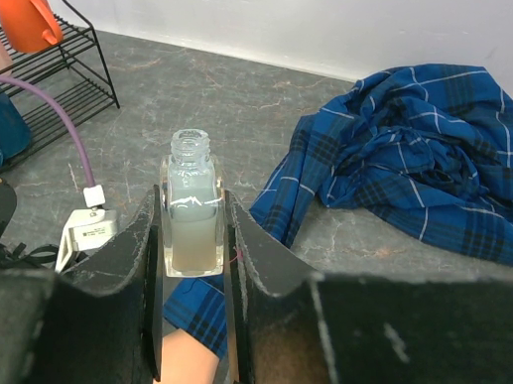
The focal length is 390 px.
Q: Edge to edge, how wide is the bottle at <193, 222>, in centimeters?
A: around 2.0 cm
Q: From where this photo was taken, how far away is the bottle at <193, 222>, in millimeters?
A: around 130 mm
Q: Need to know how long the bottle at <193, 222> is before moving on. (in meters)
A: around 0.053 m
